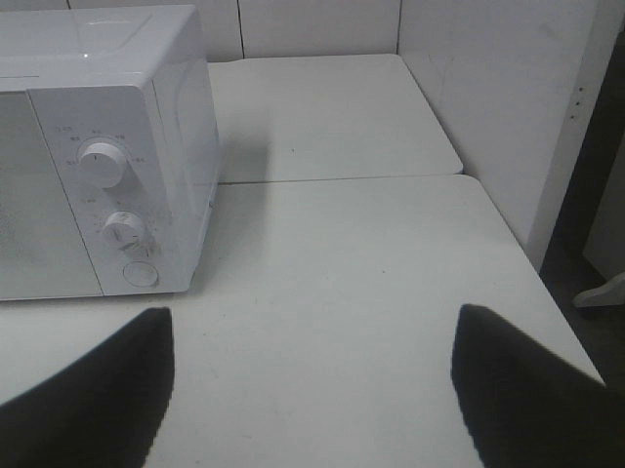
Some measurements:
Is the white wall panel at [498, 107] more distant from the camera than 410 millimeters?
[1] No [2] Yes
2
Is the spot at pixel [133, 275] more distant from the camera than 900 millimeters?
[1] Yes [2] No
2
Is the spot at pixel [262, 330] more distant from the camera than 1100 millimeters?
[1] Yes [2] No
2
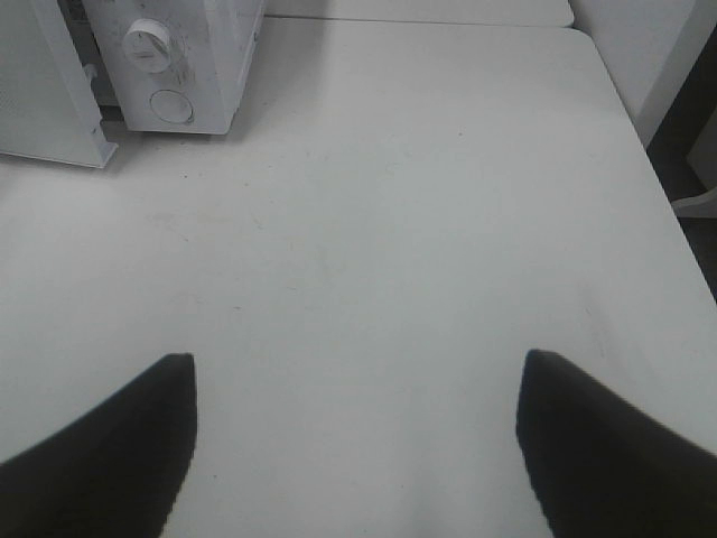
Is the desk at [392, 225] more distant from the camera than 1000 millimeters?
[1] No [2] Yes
1
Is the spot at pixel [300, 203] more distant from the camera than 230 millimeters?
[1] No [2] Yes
2
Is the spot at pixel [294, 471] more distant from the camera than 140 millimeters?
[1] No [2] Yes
2
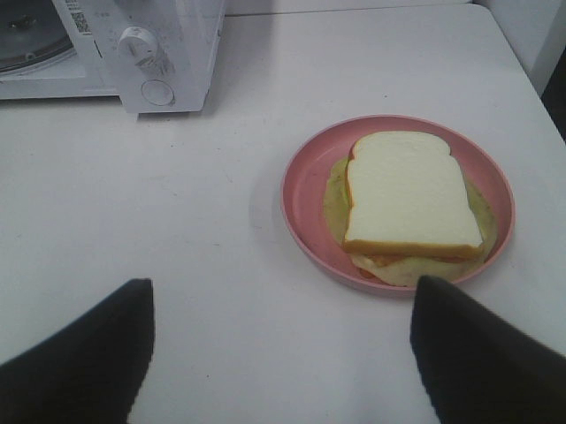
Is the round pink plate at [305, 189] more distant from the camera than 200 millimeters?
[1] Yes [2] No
1
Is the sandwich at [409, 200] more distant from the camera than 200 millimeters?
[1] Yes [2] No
1
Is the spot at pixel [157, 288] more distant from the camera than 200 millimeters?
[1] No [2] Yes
2
